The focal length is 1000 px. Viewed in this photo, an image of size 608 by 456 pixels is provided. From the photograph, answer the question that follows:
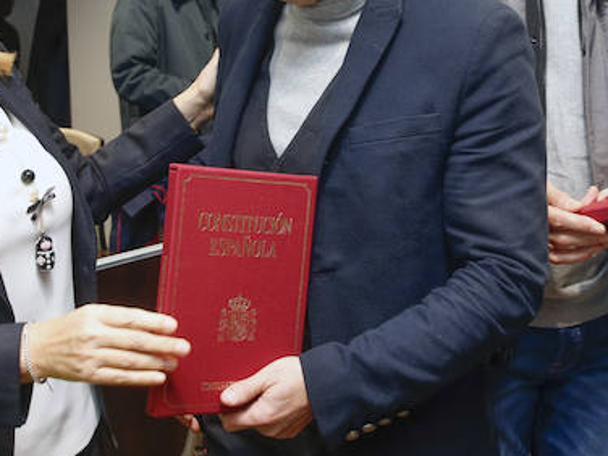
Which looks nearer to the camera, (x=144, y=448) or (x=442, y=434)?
(x=442, y=434)

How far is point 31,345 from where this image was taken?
3.80ft

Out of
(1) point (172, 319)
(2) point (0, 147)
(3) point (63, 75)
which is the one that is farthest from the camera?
(3) point (63, 75)

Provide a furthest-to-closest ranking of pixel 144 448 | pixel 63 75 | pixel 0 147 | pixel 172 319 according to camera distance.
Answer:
pixel 63 75 > pixel 144 448 > pixel 0 147 > pixel 172 319

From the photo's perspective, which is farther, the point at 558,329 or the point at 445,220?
the point at 558,329

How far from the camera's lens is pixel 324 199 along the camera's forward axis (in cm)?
119

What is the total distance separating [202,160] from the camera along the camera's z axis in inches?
53.3

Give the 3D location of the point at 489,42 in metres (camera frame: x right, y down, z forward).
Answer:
(0.22, -0.22, 1.17)

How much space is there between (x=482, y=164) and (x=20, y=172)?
0.61m

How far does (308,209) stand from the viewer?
114cm

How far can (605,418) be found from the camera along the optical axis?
1.55 meters

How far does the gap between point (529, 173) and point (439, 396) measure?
1.00 ft

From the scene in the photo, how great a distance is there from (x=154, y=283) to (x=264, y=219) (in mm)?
1342

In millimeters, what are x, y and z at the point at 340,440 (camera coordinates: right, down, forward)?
(42, 241, 1161)

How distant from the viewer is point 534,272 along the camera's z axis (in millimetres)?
1179

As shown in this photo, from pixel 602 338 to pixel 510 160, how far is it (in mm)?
502

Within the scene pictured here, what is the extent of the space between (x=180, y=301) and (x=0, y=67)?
54 centimetres

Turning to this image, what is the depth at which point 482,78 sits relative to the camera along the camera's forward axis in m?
1.16

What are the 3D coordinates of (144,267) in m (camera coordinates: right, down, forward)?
(-0.37, 0.09, 2.38)

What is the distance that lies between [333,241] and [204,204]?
0.18 metres

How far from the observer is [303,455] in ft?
4.18

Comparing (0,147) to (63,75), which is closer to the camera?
(0,147)

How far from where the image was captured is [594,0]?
1464mm
